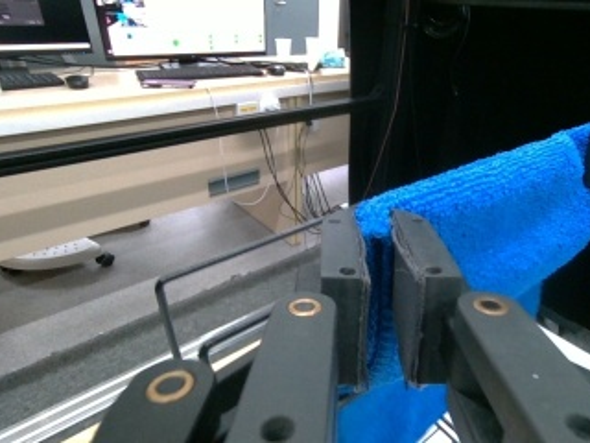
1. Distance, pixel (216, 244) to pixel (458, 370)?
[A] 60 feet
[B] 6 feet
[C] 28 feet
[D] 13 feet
B
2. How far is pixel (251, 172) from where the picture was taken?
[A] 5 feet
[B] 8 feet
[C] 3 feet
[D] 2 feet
A
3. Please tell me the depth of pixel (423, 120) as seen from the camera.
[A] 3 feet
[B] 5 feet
B
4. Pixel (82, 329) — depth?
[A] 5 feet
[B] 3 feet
A
